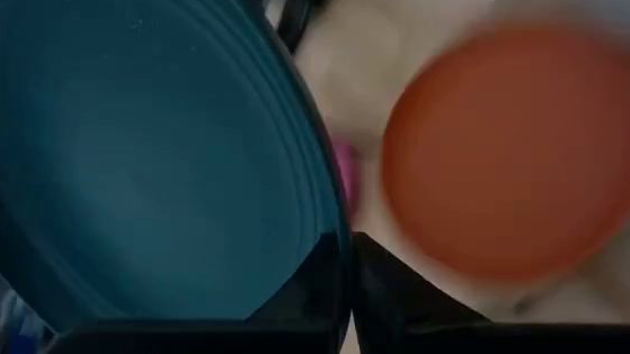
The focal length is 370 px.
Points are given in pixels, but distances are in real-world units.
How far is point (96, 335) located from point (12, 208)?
0.194 m

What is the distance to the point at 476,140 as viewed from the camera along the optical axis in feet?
0.968

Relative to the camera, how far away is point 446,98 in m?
0.319

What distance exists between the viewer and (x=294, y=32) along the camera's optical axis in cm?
63.8

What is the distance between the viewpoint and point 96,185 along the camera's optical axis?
0.159 m

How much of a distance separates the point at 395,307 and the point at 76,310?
18.6 cm

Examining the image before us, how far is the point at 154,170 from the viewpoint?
14.4 centimetres

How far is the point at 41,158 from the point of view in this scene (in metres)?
0.166

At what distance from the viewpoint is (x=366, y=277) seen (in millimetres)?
81

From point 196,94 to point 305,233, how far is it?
0.192 feet

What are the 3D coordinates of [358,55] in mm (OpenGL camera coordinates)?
(59, 163, -496)

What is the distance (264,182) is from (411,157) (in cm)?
23.3

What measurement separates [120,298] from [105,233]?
34mm

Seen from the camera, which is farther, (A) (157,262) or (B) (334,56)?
(B) (334,56)

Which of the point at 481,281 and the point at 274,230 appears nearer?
the point at 274,230

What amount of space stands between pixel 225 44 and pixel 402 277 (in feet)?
0.257

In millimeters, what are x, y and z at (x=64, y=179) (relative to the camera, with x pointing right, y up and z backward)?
(-114, -1, -166)

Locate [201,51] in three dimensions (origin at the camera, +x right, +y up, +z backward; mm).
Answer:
(-34, 38, -111)

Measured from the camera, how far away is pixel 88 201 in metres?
0.165

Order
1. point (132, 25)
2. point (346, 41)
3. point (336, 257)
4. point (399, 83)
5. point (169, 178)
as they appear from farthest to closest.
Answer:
point (346, 41) > point (399, 83) > point (169, 178) > point (132, 25) > point (336, 257)

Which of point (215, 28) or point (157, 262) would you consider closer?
point (215, 28)

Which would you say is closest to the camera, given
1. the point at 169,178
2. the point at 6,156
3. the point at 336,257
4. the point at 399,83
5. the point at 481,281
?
the point at 336,257

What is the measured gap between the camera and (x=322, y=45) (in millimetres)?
565
